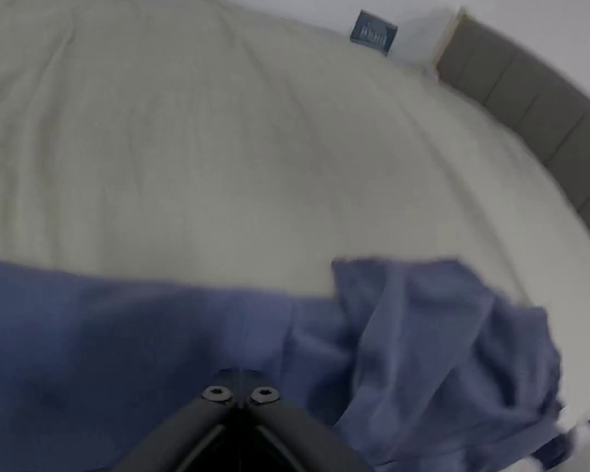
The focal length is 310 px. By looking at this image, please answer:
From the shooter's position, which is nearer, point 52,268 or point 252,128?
point 52,268

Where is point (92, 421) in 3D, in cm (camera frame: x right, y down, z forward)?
(-7.8, 7.6, 9.2)

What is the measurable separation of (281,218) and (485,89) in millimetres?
1035

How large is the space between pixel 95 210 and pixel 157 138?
8.4 centimetres

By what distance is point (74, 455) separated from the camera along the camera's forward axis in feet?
0.264

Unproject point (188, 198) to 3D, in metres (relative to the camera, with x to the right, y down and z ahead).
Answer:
(-0.068, -0.024, 0.191)

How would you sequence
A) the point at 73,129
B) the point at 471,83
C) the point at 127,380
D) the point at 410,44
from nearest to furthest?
the point at 127,380
the point at 73,129
the point at 471,83
the point at 410,44

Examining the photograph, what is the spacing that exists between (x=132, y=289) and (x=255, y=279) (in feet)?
0.229

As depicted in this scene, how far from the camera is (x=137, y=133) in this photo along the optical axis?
207 millimetres

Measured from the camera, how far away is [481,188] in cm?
43.6

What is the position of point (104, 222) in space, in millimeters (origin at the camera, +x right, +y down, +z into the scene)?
(-106, -7, 153)

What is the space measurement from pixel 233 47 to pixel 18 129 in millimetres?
338

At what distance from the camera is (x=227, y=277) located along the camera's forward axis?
0.556ft

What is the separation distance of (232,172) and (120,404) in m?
0.171

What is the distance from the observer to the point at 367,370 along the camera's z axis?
0.500 ft

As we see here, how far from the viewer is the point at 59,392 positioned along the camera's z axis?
0.301 feet

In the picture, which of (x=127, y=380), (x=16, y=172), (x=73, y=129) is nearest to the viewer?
(x=127, y=380)

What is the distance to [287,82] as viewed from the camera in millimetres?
377

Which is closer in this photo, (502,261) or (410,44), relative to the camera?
(502,261)

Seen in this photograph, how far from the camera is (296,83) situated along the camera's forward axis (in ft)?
1.269

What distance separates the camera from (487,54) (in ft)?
2.761

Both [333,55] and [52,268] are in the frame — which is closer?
[52,268]

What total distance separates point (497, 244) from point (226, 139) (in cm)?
34.2
